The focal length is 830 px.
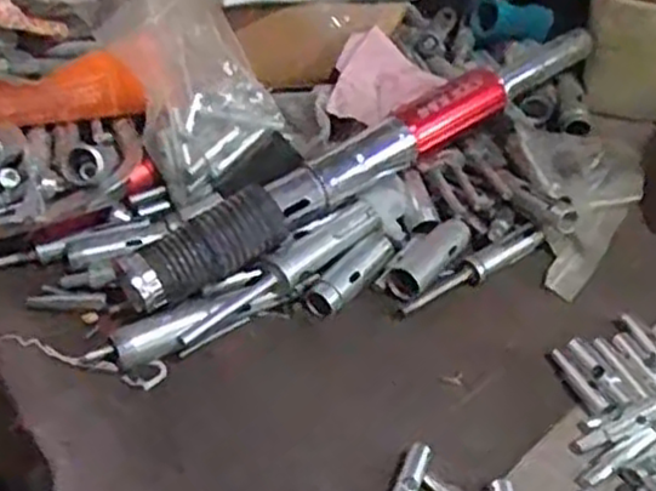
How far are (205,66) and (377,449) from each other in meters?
0.298

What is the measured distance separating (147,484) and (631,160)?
15.79 inches

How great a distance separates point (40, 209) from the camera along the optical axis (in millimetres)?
527

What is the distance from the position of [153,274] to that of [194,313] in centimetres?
3.5

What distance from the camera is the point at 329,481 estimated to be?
1.408ft

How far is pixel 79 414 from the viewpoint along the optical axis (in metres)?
0.444

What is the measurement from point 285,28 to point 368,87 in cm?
7.8

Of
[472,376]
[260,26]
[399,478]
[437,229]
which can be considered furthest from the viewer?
[260,26]

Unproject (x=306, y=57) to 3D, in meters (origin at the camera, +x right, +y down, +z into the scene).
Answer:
(-0.017, -0.141, 0.637)

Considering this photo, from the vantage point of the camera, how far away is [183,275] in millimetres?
495

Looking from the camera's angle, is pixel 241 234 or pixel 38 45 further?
pixel 38 45

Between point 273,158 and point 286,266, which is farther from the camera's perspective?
point 273,158

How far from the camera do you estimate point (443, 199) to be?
0.587 meters

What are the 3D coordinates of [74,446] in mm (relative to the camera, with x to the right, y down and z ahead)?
(-132, 105, 423)

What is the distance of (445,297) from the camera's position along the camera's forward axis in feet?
1.732

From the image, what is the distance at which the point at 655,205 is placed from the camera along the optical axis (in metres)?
0.584

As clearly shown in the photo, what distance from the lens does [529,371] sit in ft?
1.604

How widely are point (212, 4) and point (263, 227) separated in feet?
0.581

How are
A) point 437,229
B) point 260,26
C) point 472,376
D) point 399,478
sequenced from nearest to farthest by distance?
point 399,478
point 472,376
point 437,229
point 260,26

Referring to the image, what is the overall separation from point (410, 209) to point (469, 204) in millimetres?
43

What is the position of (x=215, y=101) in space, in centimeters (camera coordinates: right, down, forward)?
(-8.1, -10.2, 59.7)

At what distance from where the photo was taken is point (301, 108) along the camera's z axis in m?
0.641
